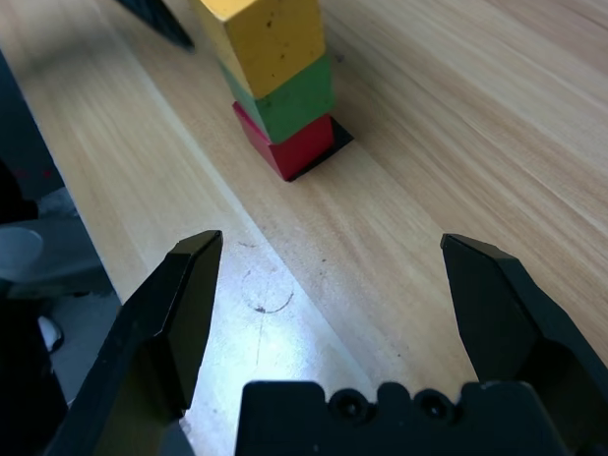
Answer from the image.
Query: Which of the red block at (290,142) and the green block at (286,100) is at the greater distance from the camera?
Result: the red block
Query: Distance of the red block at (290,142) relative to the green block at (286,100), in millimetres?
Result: 35 millimetres
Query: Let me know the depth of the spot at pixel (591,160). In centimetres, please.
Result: 20.7 centimetres
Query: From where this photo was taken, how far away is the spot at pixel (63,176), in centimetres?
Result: 27.3 centimetres
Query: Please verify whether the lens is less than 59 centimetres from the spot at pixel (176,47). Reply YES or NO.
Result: YES
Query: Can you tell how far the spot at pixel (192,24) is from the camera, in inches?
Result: 12.1 inches
